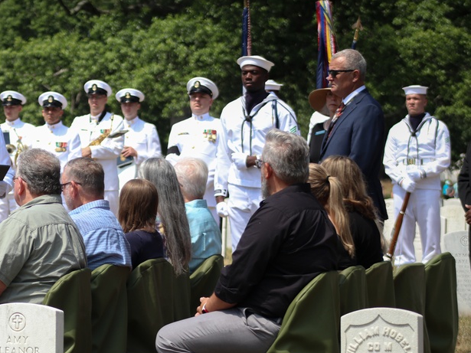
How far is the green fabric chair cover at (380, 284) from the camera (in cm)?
1066.0
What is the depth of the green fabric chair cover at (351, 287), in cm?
977.8
